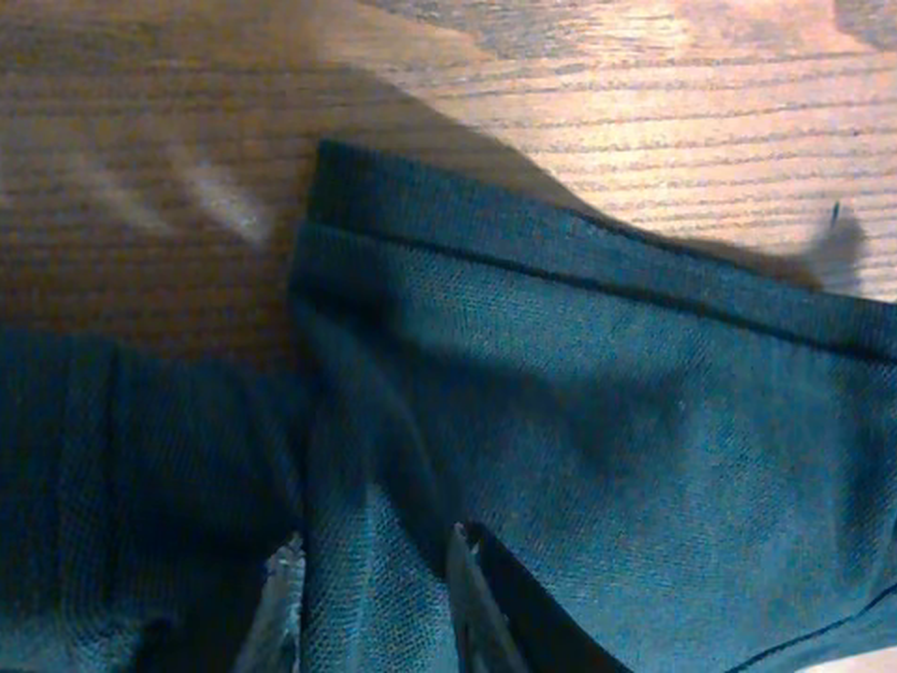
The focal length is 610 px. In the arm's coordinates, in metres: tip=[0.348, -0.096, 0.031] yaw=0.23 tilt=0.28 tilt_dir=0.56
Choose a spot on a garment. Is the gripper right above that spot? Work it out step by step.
Garment: at (688, 421)
Going straight down, the gripper lands at: (369, 539)
Offset right in the image: about 0.072 m
Offset up in the image: about 0.004 m
Image right, in the arm's axes = (cos(yaw), sin(yaw)) = (cos(0.23), sin(0.23)) = (0.974, 0.228)
Image up, in the arm's axes = (-sin(yaw), cos(yaw)) = (-0.228, 0.974)
Move = offset right * image right + offset up * image up = 0.072 * (0.974, 0.228) + 0.004 * (-0.228, 0.974) = (0.069, 0.020) m
New position = tip + move = (0.348, -0.096) + (0.069, 0.020) = (0.417, -0.076) m
Length of the move = sqrt(0.069^2 + 0.020^2) = 0.072 m
Lined up (within 0.02 m)? 0.072 >= 0.02, so no
